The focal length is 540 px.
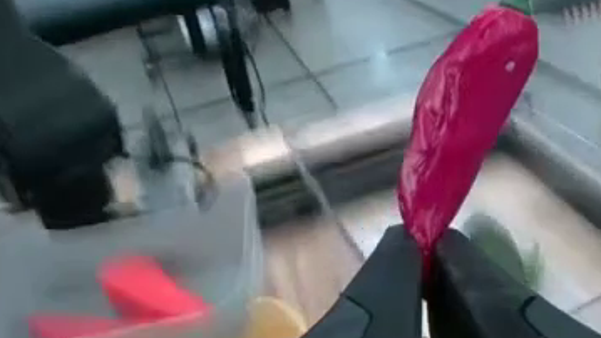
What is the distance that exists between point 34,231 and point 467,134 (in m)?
0.392

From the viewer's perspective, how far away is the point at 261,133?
61.9 cm

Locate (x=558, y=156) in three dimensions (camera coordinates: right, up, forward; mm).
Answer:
(223, 11, 444)

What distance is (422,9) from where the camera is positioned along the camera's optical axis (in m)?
3.553

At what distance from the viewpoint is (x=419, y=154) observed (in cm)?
10.7

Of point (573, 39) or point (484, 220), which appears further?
point (573, 39)

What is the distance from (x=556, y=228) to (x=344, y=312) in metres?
0.369

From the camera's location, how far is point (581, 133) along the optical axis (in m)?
2.005

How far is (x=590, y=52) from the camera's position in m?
2.604

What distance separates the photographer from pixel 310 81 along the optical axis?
9.455 feet

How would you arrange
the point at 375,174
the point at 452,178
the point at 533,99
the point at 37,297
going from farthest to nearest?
the point at 533,99 → the point at 375,174 → the point at 37,297 → the point at 452,178

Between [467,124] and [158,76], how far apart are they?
3.262 meters

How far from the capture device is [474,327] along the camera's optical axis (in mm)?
66

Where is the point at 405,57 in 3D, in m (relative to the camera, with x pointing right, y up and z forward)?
(0.586, 0.612, 2.922)

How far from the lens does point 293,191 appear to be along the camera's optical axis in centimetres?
48.5

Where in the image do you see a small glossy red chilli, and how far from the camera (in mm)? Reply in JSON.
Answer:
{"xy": [469, 121], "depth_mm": 102}

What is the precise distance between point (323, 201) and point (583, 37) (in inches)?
112.77

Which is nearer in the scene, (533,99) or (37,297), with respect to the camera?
(37,297)
